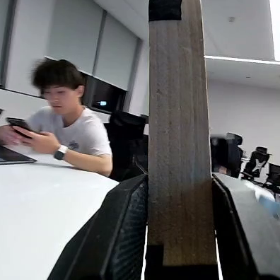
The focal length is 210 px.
### Range to the spot at <131, 195> (m)?
approximately 0.075 m

### If you measured straight from the spot at <41, 224> to the spot at <164, 163> with a ruler, what would you get (m)?
approximately 0.530 m

### I want to know how far the spot at <198, 178> is from the camera. Measure in m.
approximately 0.089 m

